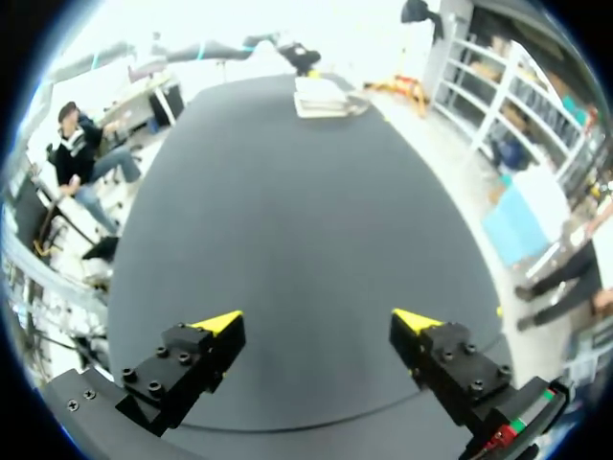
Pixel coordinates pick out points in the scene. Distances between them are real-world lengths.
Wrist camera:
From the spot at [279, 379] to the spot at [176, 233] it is 27.0 centimeters.
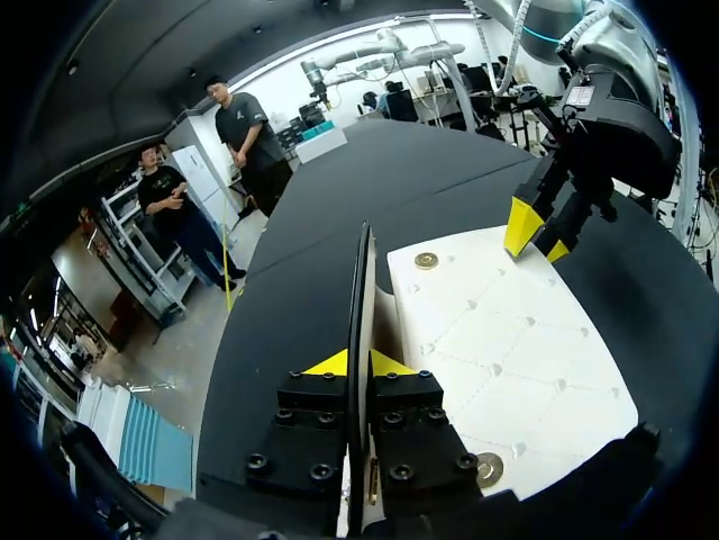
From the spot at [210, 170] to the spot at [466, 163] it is 555.7 centimeters.
